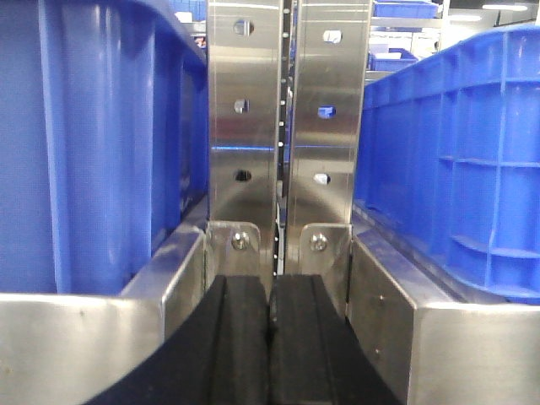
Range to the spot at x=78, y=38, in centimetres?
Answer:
roughly 20.4cm
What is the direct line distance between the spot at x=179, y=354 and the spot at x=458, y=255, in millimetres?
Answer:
roughly 233mm
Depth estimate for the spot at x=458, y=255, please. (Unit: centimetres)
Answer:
roughly 26.3cm
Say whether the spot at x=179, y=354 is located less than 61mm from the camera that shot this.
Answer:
no
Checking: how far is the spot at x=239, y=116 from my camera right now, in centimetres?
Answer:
roughly 28.2cm
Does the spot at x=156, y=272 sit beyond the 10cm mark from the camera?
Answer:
yes
